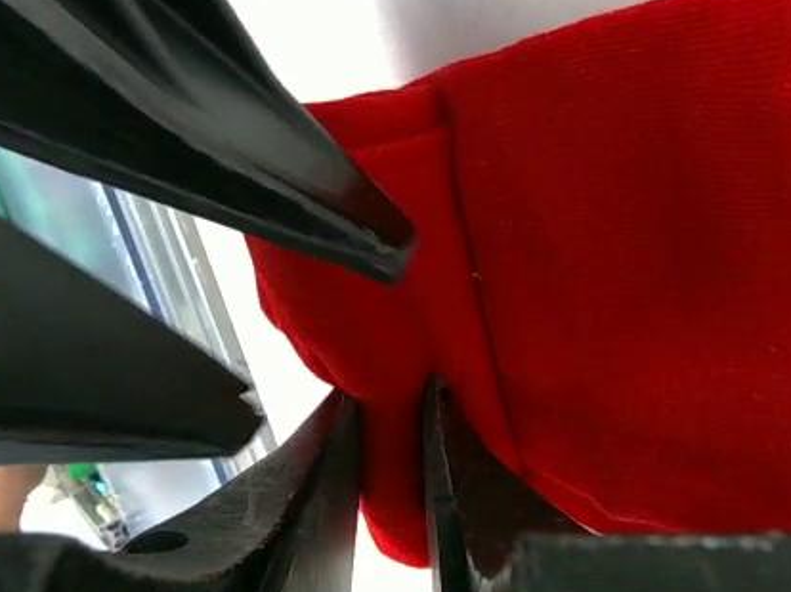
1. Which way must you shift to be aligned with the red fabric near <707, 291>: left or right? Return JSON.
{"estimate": "right"}
